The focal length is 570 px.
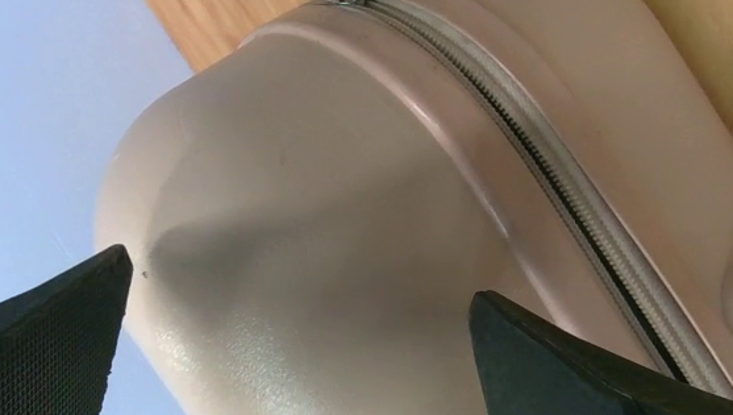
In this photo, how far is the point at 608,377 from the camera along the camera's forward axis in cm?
9.1

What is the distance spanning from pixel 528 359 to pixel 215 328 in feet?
0.258

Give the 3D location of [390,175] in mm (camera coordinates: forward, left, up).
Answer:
(149, -6, 8)

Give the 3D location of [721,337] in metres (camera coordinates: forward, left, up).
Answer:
(0.168, -0.099, -0.037)

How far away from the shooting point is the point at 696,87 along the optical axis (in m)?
0.230

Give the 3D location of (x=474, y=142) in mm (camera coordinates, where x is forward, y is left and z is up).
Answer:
(152, -27, 17)

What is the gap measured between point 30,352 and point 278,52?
0.348 feet

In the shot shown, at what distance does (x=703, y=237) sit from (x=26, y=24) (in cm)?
69.2

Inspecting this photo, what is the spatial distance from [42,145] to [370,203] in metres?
0.577

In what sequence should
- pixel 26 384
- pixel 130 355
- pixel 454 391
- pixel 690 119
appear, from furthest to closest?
pixel 130 355 → pixel 690 119 → pixel 454 391 → pixel 26 384

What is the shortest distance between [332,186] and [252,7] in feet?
1.295

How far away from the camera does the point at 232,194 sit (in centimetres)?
14.7

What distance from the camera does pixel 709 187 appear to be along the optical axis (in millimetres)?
202

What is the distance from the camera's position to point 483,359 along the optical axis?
140mm

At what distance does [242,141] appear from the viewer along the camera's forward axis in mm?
151

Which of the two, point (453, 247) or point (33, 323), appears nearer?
point (33, 323)

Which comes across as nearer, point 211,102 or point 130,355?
point 211,102

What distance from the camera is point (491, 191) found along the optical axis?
0.150 m

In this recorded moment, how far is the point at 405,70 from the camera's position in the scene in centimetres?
15.4

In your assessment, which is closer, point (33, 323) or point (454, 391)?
point (33, 323)

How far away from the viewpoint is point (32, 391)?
8.7 centimetres

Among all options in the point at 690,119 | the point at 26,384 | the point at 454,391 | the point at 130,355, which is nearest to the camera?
the point at 26,384

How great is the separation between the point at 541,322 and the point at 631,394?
0.120ft
